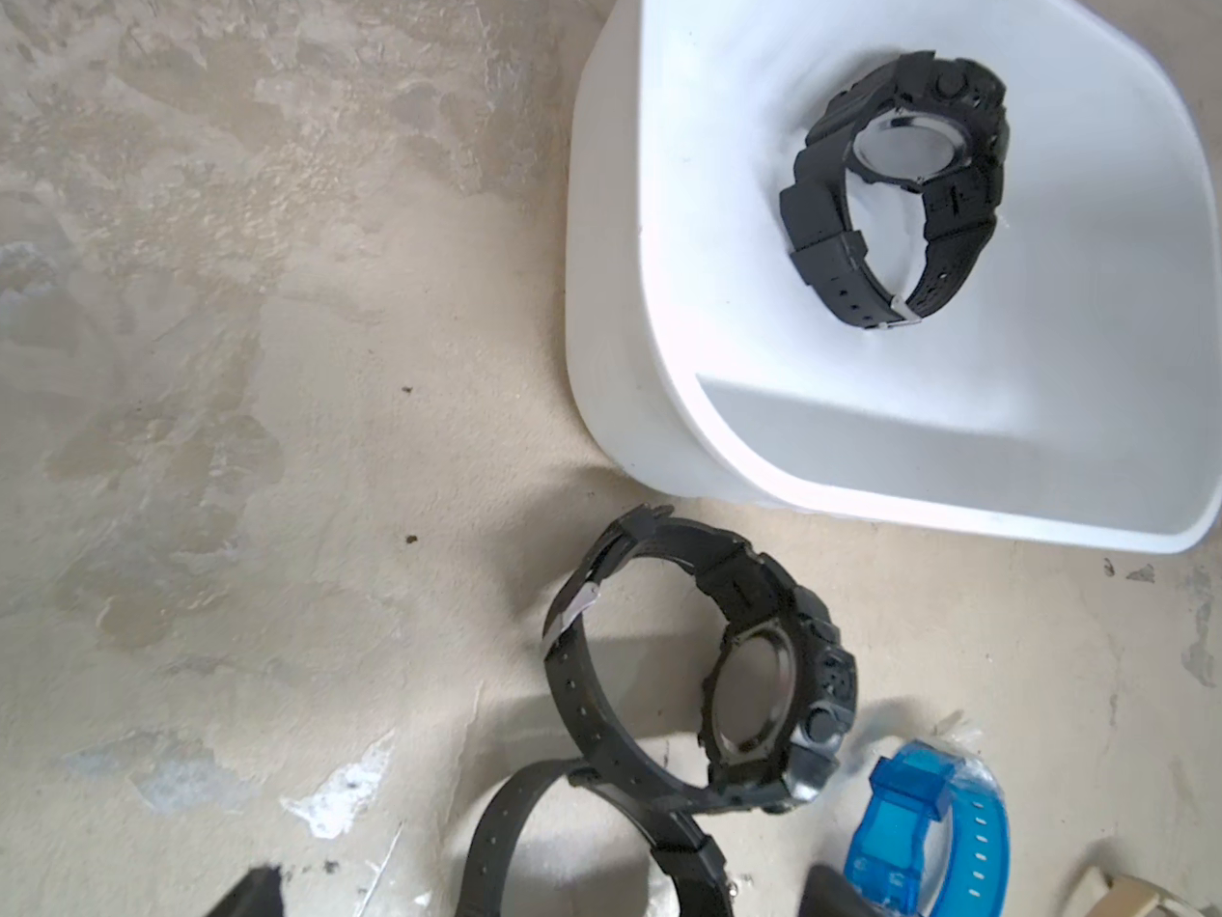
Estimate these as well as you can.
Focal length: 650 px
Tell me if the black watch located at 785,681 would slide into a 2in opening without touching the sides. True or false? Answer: false
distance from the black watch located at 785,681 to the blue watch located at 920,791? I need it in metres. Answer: about 0.084m
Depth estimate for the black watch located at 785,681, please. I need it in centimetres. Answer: about 16.8cm
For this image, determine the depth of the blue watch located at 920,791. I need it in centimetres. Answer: about 21.0cm
